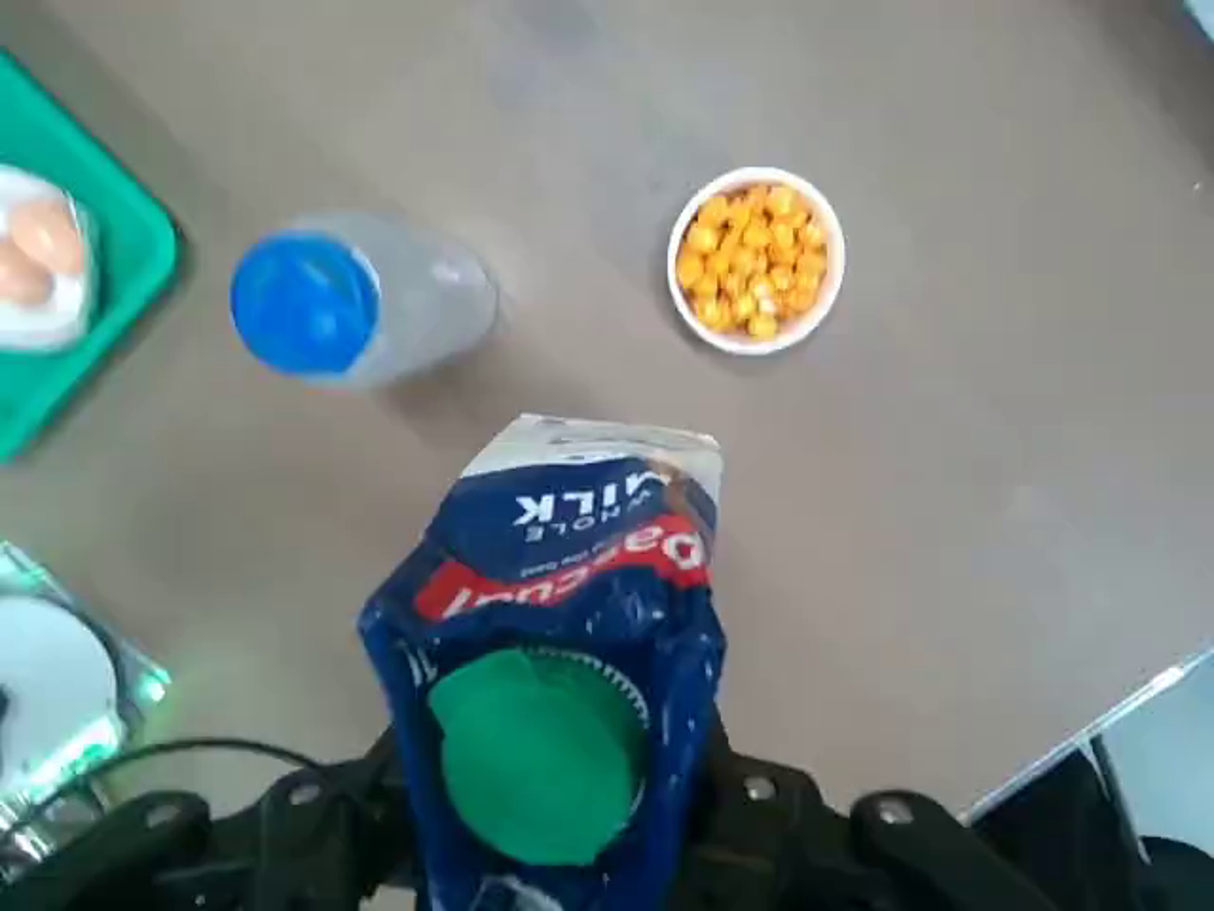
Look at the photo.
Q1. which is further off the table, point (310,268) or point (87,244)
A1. Point (310,268).

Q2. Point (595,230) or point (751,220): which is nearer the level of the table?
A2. Point (595,230).

